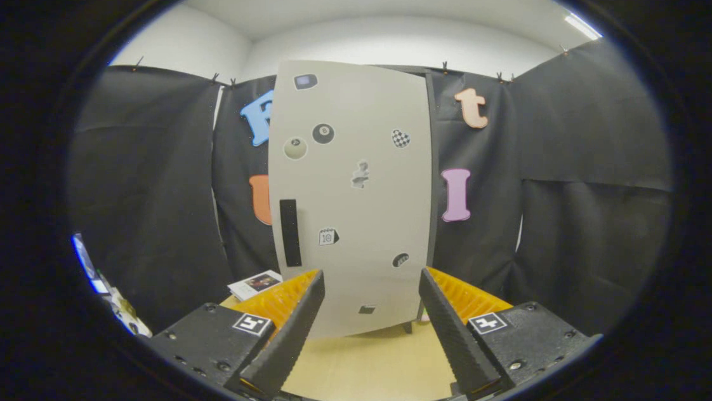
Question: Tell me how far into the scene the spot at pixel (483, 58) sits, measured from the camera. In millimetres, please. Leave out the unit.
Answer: 861

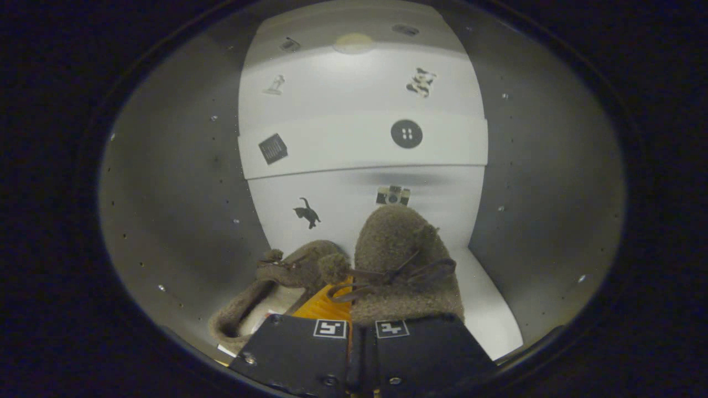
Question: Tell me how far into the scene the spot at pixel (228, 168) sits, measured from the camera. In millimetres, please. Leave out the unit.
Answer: 195

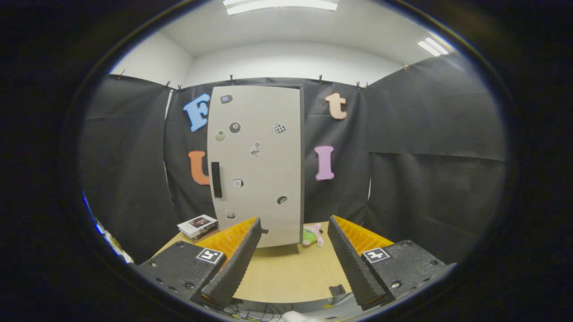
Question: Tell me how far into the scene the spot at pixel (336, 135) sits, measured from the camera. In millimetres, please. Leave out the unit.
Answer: 1276

